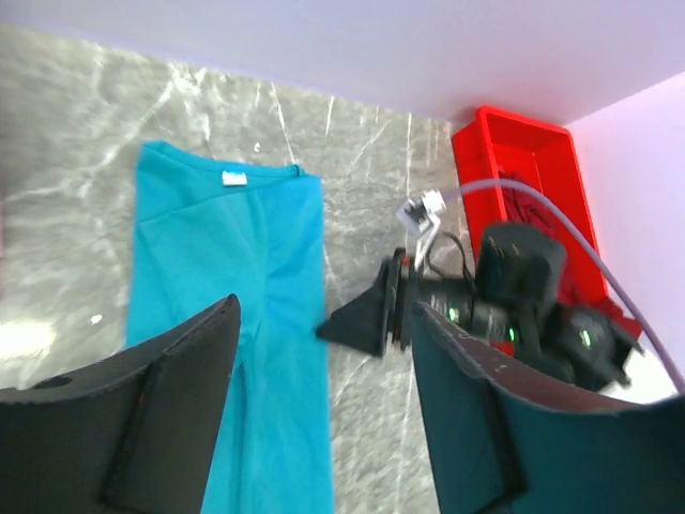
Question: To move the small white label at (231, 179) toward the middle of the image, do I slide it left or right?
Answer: Right

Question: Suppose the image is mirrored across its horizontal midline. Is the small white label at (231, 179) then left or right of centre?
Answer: Left

